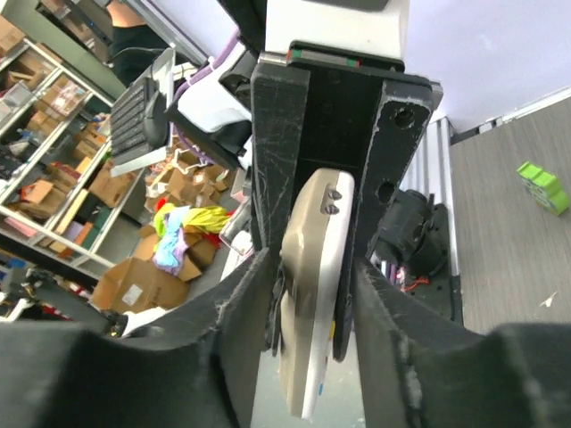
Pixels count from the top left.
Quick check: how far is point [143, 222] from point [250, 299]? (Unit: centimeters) 400.5 centimeters.
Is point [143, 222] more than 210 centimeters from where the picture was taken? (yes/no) Yes.
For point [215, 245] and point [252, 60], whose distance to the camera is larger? Point [215, 245].
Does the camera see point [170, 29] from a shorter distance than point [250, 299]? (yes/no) No.
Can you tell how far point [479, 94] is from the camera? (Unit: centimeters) 65.8 centimeters.
